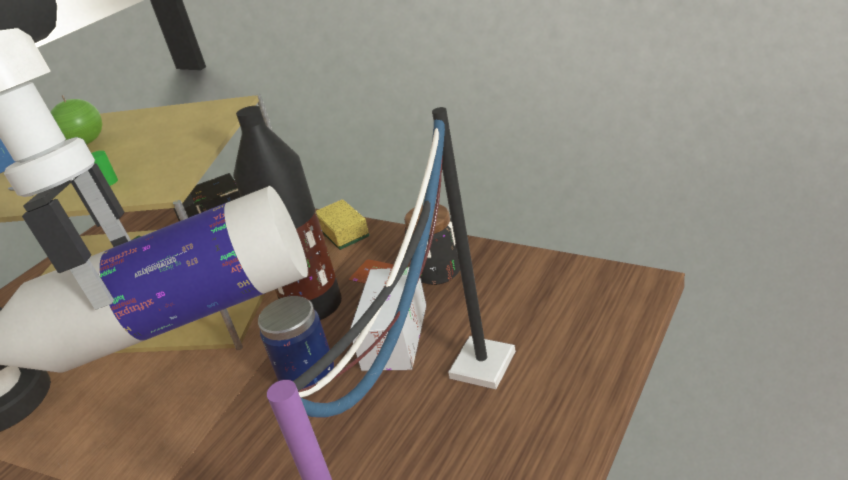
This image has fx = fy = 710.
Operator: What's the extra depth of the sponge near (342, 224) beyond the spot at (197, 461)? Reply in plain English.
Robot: From the viewpoint, the sponge near (342, 224) is farther than the spot at (197, 461) by approximately 12.3 in.
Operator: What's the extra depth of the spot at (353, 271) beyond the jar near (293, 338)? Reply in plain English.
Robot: From the viewpoint, the spot at (353, 271) is farther than the jar near (293, 338) by approximately 9.8 in.
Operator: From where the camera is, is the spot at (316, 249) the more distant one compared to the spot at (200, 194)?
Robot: no
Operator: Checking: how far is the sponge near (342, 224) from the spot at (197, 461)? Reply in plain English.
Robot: Measured in 3D, the distance from the sponge near (342, 224) to the spot at (197, 461) is 17.5 in.
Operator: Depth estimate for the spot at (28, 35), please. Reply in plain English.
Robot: The picture puts the spot at (28, 35) at a depth of 21.9 in.
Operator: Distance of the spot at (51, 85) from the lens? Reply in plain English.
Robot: The z-distance from the camera to the spot at (51, 85) is 173.0 in.
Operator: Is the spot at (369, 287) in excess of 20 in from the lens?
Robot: yes
